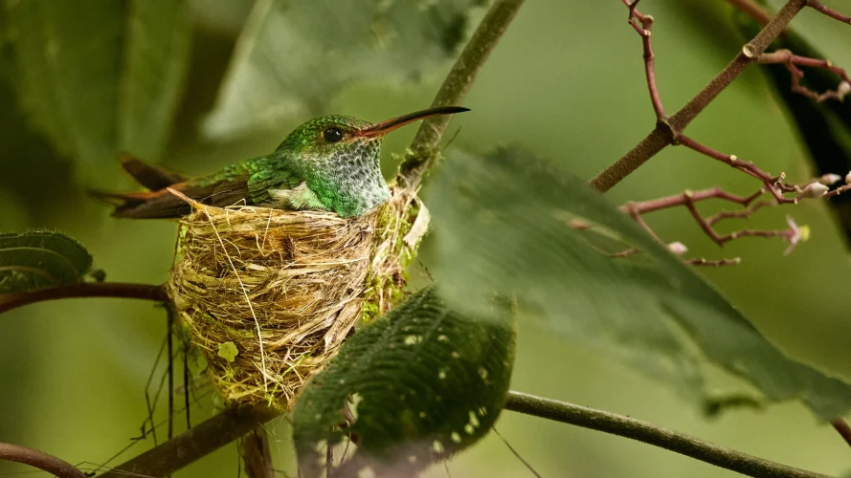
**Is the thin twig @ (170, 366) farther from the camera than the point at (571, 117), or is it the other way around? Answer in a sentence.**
For the thin twig @ (170, 366) versus the point at (571, 117), the deeper object is the point at (571, 117).

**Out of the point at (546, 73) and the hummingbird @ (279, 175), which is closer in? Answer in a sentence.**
Of the hummingbird @ (279, 175) and the point at (546, 73), the one nearer the lens is the hummingbird @ (279, 175).

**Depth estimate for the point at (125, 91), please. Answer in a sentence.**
The point at (125, 91) lies at roughly 16.2 cm from the camera.

